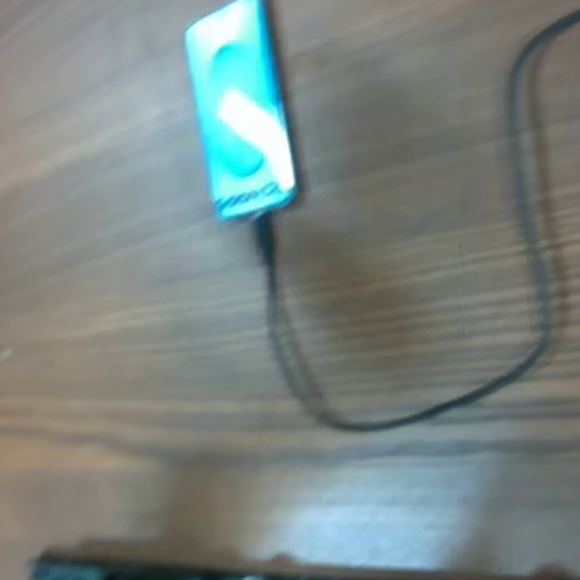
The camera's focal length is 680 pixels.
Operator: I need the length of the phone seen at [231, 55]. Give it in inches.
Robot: 5.8
